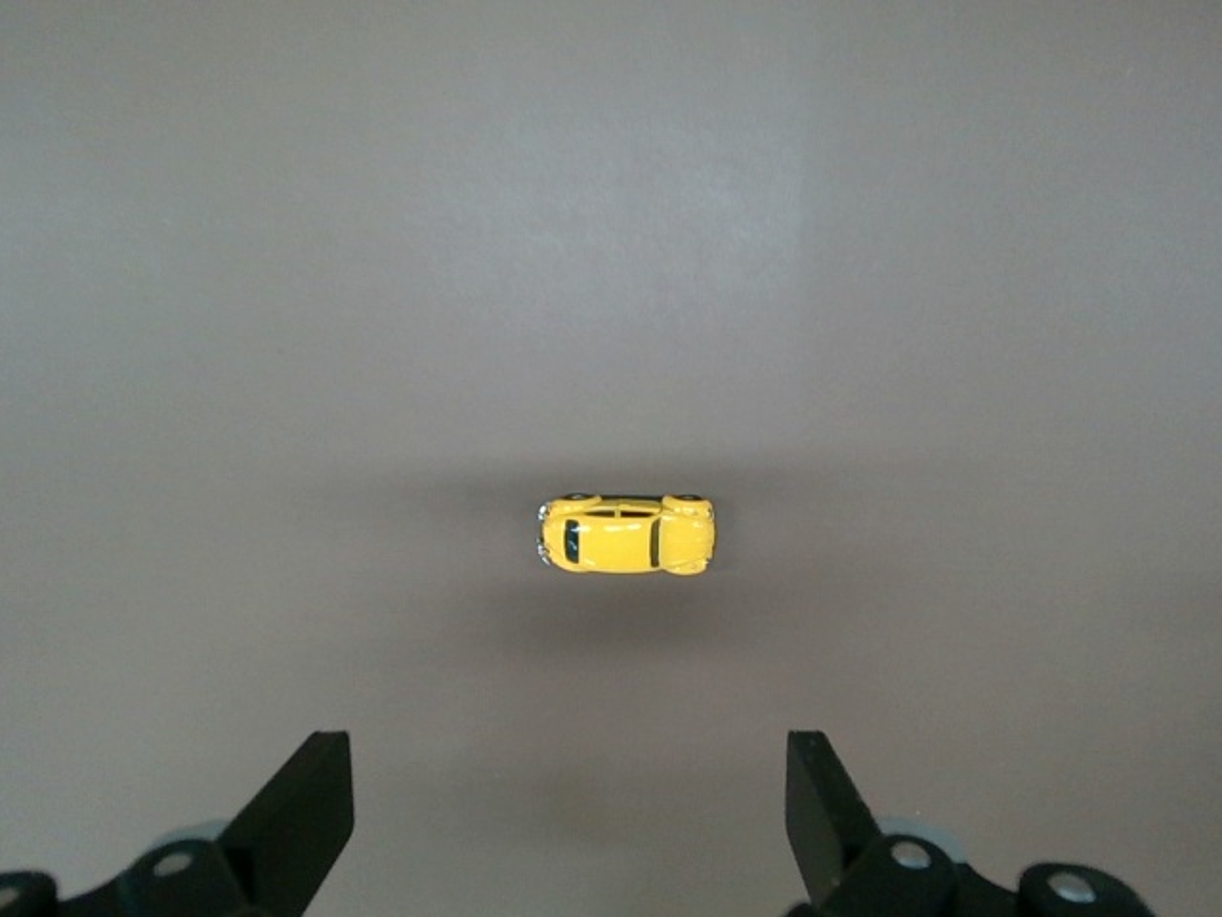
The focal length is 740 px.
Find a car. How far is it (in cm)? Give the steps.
Location: (627, 537)
Endpoints: (539, 535), (715, 535)
Apparent size = 715 - 539 = 176 px
True size ≈ 10.8 cm
Distance from the camera = focal length × true size / apparent size = 740 × 10.8 / 176 = 45.4 cm
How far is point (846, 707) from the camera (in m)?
0.490
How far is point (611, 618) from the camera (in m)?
0.481
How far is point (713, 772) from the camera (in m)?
0.500
